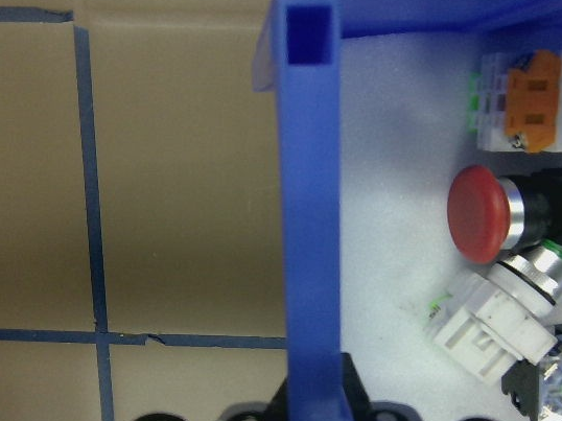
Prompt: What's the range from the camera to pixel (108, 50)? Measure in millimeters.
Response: 338 mm.

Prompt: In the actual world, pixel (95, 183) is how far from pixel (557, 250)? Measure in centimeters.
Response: 30.5 cm.

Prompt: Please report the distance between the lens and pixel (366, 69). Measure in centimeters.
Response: 26.8 cm.

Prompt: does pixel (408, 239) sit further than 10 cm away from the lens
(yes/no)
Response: Yes.

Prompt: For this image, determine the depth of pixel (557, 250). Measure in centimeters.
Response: 25.7 cm.

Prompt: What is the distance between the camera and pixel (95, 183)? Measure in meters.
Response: 0.358 m.

